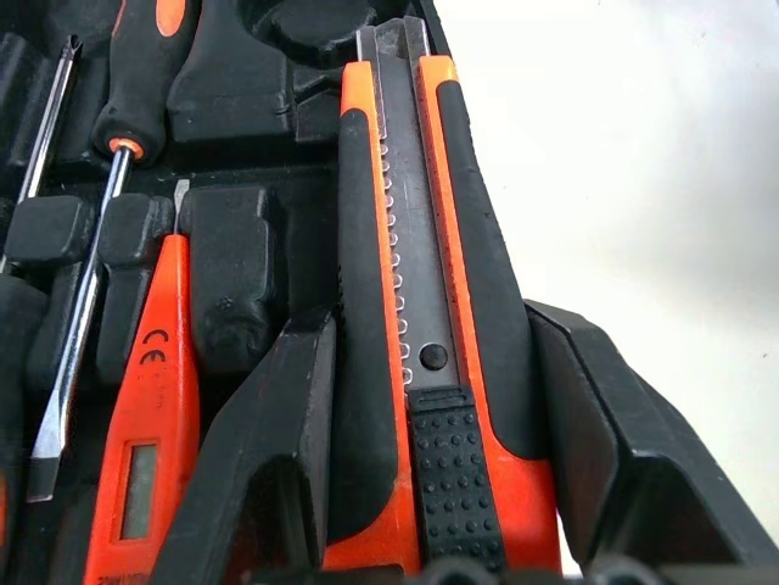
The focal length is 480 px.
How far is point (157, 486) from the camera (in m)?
0.083
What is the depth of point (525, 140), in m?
0.157
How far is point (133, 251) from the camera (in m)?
0.111
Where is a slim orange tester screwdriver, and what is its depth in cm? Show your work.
Pixel: (152, 414)
Endpoints: (114, 405), (200, 423)
Apparent span = √((200 - 114)² + (423 - 405)²) = 88 px
Actual span ≈ 1.6 cm
Distance from the camera = focal length × actual span / apparent span = 480 × 1.6 / 88 = 8.7 cm
